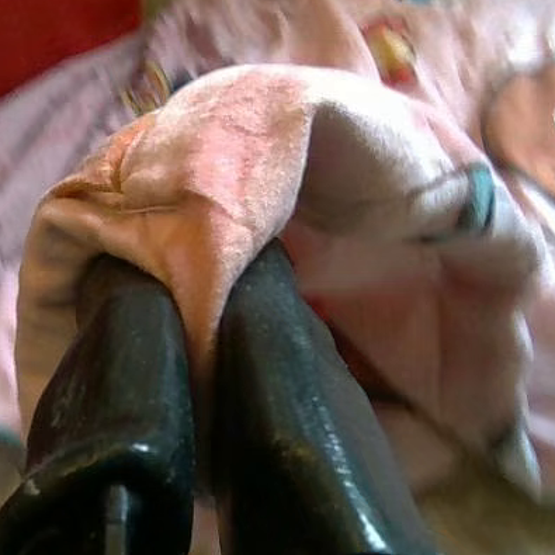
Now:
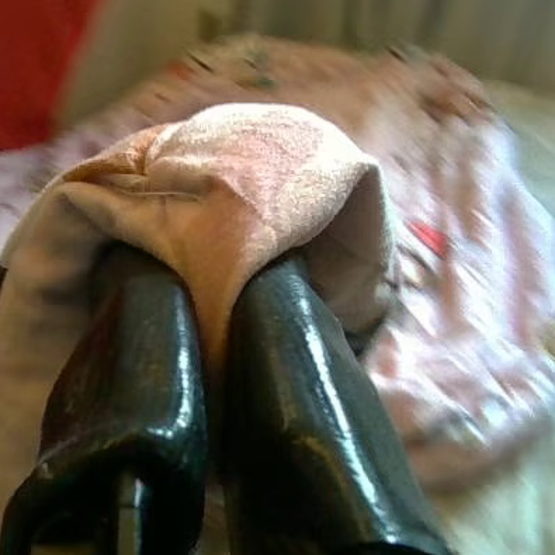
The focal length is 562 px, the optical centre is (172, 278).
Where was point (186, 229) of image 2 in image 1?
moved
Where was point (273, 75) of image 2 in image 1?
out of view
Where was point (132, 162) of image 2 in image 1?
on the gripper
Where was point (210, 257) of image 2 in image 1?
moved
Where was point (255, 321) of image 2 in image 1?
on the gripper
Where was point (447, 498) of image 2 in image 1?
out of view
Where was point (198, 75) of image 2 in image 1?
out of view
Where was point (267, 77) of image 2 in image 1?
out of view
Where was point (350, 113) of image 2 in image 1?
out of view
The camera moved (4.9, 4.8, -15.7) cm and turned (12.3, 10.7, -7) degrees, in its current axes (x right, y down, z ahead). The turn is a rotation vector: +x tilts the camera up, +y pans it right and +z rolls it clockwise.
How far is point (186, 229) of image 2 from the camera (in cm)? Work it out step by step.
Same point in image 1: it moved, so can't triangulate
Estimated depth ~ 7.6 cm
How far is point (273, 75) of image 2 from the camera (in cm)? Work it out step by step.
Same point in image 1: out of view, so can't triangulate
Estimated depth ~ 106.9 cm
